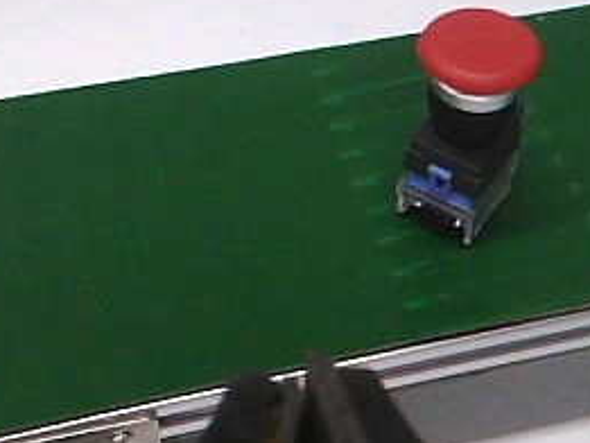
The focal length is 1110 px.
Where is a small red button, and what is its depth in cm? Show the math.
Location: (482, 53)
Edges: (417, 51), (543, 51)
Size in pixels = 543 − 417 = 126 px
Real size ≈ 3.9 cm
Depth = focal length × real size / size in pixels = 1110 × 3.9 / 126 = 34.4 cm
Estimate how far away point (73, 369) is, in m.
0.353
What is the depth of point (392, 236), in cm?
39.3
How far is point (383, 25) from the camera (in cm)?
58.0
